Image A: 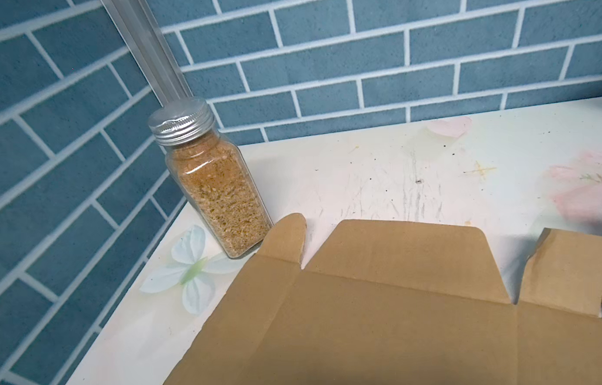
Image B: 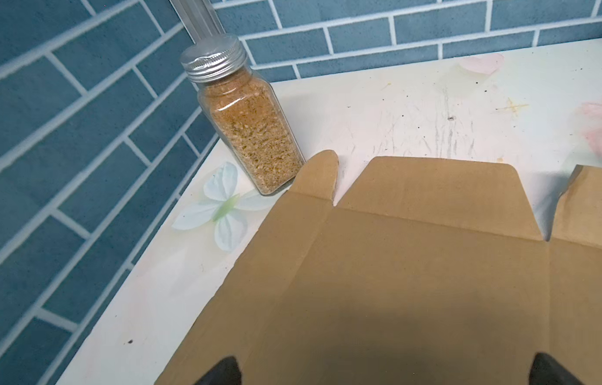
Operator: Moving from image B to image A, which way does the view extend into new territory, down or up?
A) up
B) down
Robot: A) up
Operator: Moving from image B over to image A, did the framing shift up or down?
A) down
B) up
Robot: B) up
